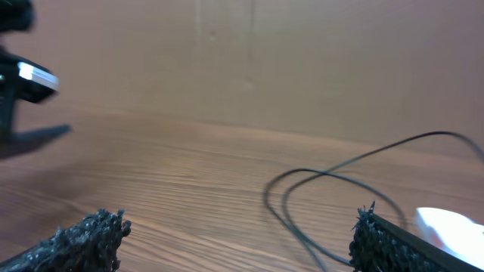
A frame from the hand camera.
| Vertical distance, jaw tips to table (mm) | 188 |
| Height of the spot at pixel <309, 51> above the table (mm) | 198 |
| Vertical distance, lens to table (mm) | 260 |
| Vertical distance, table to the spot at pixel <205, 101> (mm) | 57 |
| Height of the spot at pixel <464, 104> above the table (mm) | 113 |
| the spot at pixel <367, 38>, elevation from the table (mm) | 231 |
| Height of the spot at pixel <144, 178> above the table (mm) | 0 |
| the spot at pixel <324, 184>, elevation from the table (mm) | 0 |
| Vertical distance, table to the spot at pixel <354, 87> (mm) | 128 |
